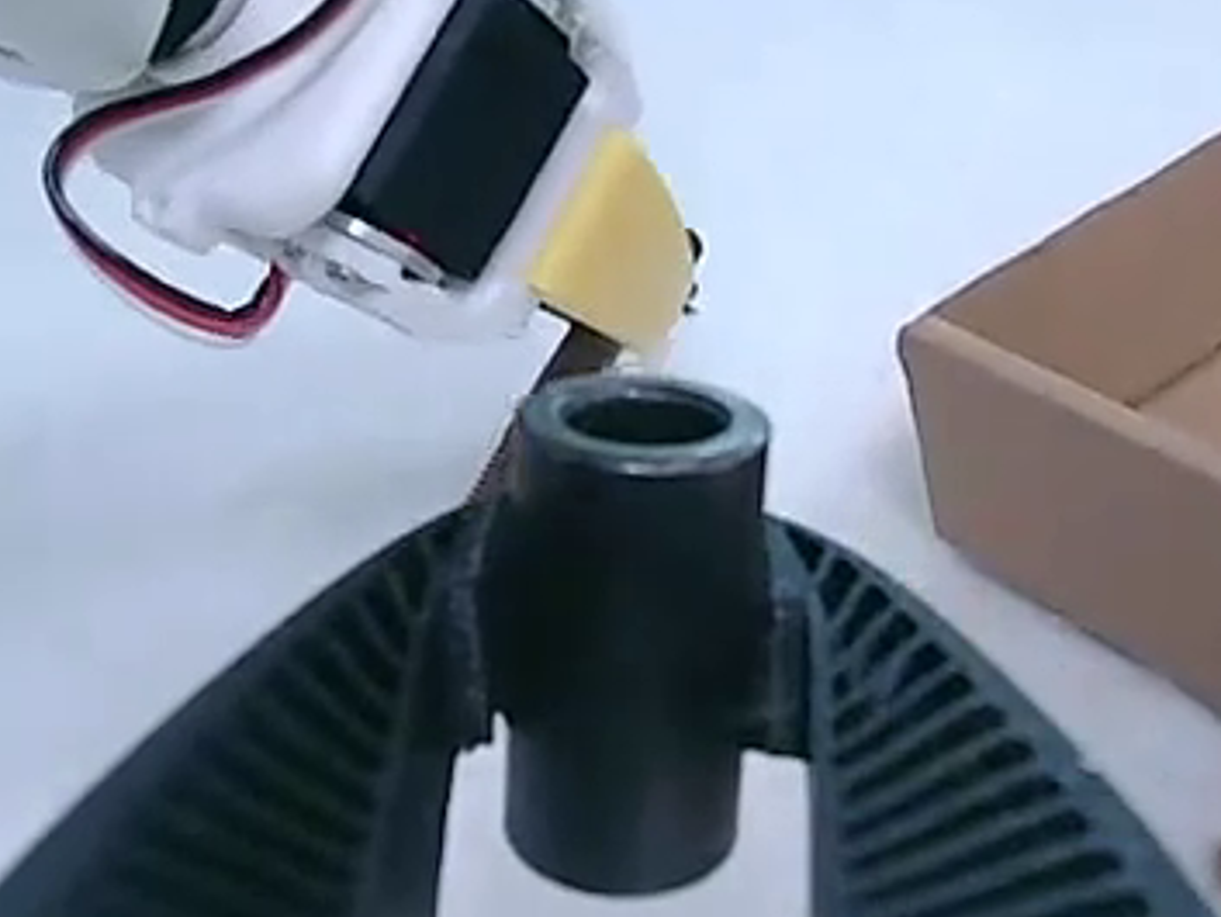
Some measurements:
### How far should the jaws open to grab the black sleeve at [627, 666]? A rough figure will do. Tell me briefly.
Best guess: 22mm.

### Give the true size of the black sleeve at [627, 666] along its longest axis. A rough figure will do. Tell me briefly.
That's around 41mm.

